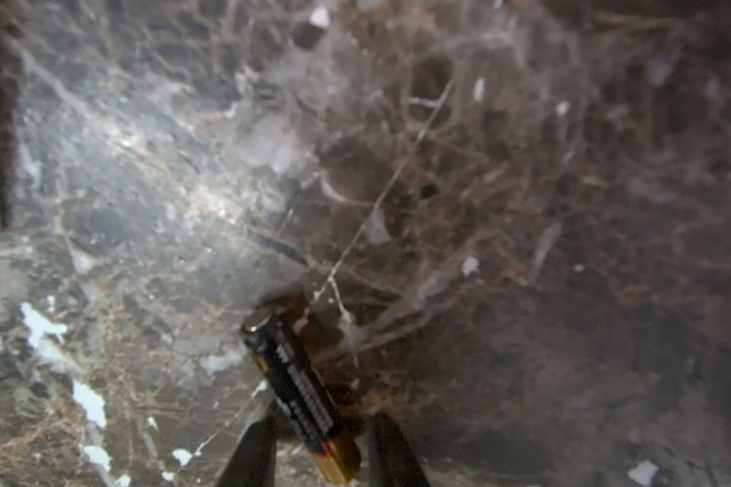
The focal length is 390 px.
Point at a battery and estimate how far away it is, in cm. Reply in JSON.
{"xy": [306, 404], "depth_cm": 8.2}
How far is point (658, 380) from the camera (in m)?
0.080
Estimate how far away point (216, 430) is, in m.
0.103
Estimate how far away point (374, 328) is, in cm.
8.4
